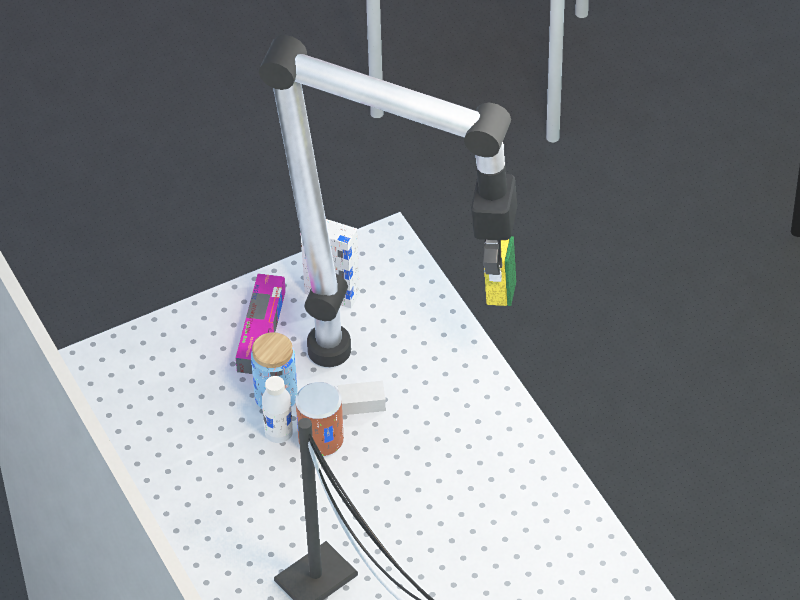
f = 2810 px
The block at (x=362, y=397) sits 4.60 metres from the camera.
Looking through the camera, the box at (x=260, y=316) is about 4.70 metres away.
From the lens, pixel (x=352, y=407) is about 4.60 metres away.
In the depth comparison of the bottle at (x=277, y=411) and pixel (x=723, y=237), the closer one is the bottle at (x=277, y=411).
